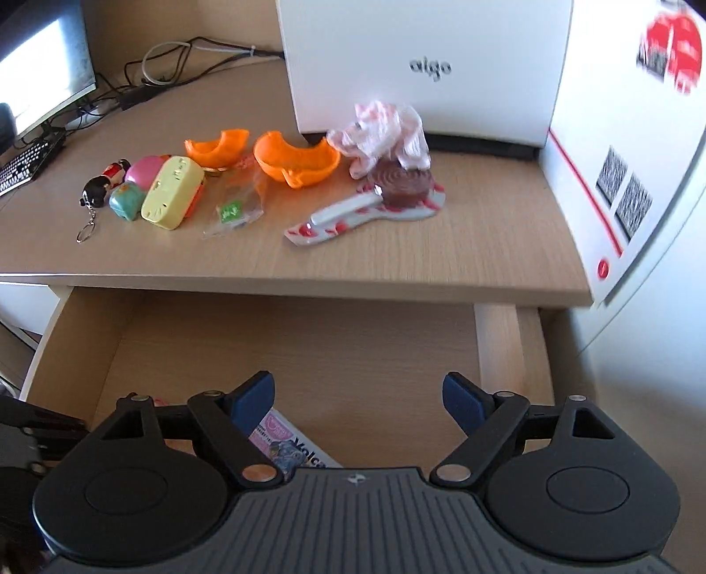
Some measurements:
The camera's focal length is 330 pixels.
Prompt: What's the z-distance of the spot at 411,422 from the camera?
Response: Depth: 0.256 meters.

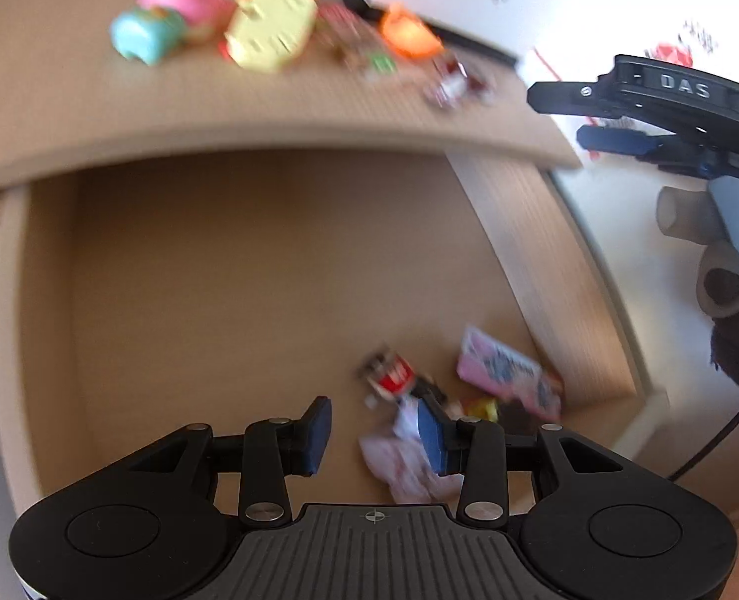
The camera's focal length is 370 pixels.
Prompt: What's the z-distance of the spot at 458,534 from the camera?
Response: Depth: 0.053 meters.

